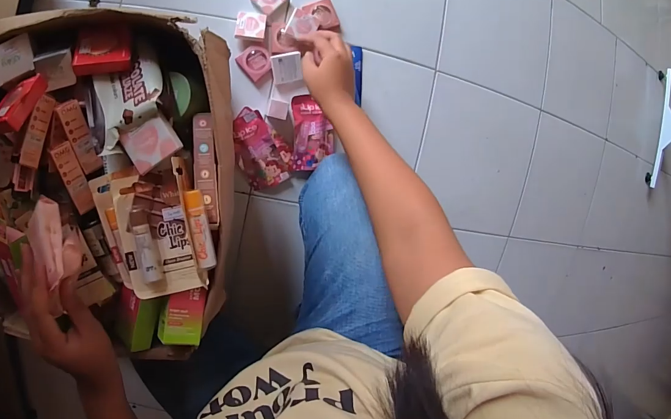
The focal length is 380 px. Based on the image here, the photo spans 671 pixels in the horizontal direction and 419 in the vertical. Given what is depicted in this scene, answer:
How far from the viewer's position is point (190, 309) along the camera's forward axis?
35.6 cm

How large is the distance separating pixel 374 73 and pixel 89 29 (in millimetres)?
493

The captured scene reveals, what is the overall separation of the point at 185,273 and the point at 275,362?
0.404 feet

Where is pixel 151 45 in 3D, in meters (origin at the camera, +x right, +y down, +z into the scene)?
(-0.187, -0.170, 0.330)

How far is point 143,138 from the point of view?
0.298 metres

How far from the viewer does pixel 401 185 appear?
16.06 inches

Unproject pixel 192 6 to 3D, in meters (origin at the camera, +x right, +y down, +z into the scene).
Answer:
(-0.235, -0.346, 0.540)

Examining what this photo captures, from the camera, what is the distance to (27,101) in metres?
0.243

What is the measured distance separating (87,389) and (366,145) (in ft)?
1.381

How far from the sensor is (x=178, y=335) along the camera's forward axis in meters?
0.343

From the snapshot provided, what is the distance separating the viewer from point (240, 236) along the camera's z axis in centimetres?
68.2

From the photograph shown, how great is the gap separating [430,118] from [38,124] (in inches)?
25.33

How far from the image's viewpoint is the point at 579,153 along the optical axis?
82.0cm

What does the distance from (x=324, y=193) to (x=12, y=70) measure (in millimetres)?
452

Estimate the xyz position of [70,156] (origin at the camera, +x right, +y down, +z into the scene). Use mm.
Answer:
(-256, -47, 298)

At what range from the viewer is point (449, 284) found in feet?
0.922

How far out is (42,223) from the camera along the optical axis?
24.8 centimetres
